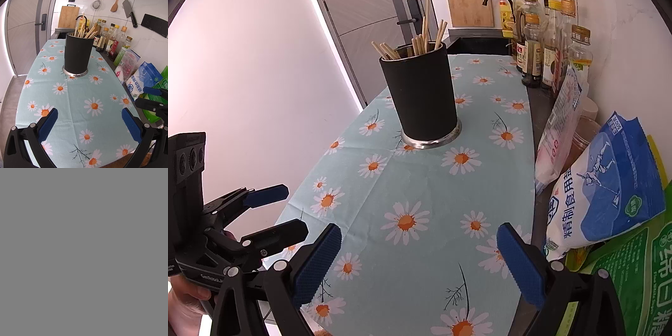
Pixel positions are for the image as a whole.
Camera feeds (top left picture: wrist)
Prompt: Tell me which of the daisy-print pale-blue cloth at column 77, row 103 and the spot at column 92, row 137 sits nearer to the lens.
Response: the spot at column 92, row 137

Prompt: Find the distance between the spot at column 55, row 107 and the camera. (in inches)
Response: 8.9 in

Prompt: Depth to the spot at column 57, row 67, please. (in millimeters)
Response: 355 mm

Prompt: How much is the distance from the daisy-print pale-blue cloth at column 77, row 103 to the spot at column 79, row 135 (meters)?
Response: 0.101 m

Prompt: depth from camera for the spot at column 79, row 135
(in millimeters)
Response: 179 mm

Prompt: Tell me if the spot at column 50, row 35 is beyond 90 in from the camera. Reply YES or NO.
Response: NO

